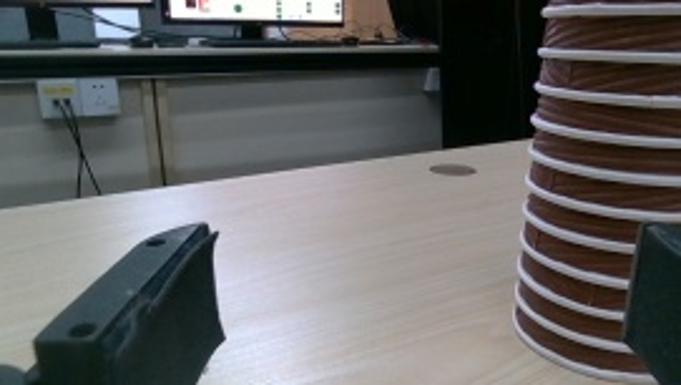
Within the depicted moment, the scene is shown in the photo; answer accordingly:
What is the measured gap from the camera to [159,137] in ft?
4.653

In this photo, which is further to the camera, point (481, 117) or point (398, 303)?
point (481, 117)

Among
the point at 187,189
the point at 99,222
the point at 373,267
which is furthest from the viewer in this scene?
the point at 187,189

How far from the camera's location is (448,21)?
160.0cm

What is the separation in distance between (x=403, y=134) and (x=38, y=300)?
1501mm

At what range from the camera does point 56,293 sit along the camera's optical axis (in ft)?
1.010

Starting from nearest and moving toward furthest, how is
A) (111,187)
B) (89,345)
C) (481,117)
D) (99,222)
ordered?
(89,345), (99,222), (111,187), (481,117)

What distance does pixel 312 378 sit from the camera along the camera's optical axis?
0.738 feet

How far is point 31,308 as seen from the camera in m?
0.291

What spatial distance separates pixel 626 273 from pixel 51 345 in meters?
0.200

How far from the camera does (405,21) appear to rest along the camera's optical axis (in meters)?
2.262

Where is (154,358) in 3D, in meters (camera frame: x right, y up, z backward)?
(-0.026, -0.023, -0.076)

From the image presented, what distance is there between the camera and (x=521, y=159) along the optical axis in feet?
2.016

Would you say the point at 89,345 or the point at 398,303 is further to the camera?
the point at 398,303

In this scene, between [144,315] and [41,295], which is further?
[41,295]

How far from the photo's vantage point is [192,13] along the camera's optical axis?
172.3 centimetres

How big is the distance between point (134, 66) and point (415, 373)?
123.8 cm

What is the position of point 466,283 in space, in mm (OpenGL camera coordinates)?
(73, -52, -309)

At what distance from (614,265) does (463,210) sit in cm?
23.3

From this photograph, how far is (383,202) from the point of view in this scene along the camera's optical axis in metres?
0.460

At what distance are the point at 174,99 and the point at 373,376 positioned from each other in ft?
4.276

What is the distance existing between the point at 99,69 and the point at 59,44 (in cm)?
26.5

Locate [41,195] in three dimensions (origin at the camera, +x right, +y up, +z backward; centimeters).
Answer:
(-70.7, -0.8, -132.9)
